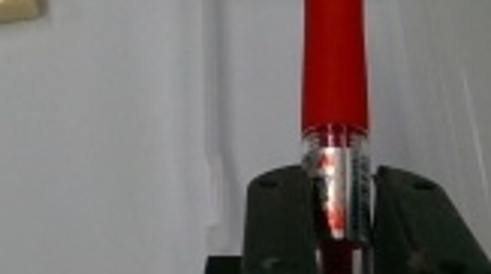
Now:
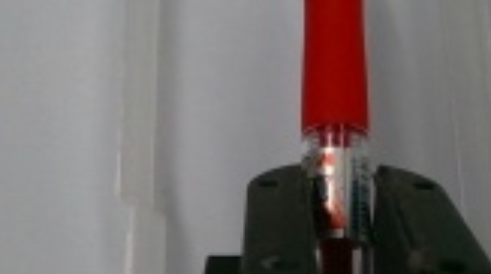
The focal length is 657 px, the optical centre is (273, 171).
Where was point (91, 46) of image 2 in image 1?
[167, 68]
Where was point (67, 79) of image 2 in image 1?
[151, 90]
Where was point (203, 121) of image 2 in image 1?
[247, 117]
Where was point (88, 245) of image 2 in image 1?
[171, 199]
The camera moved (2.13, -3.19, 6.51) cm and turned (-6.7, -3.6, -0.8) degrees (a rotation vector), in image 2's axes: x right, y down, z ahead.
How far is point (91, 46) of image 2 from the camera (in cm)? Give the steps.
Match in image 1: (167, 68)
Lens distortion: small
Without the rotation = (167, 68) rotated by (6.7, 3.6, 0.8) degrees = (209, -13)
Shift in x = 209 − 91 = 118 px
Pixels from centre = 209 − 273 = -64 px
Depth = (focal length × move right − pixels from centre × move ahead) / shift = (657 × 2.13 − (-64) × 6.51) / 118 = (1399.41 − (-416.64)) / 118 = 1816.05 / 118 = 15.4 cm
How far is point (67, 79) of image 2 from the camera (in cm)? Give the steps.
Match in image 1: (151, 90)
Lens distortion: small
Without the rotation = (151, 90) rotated by (6.7, 3.6, 0.8) degrees = (193, 10)
Shift in x = 193 − 67 = 126 px
Pixels from centre = 193 − 273 = -80 px
Depth = (focal length × move right − pixels from centre × move ahead) / shift = (657 × 2.13 − (-80) × 6.51) / 126 = (1399.41 − (-520.8)) / 126 = 1920.21 / 126 = 15.2 cm
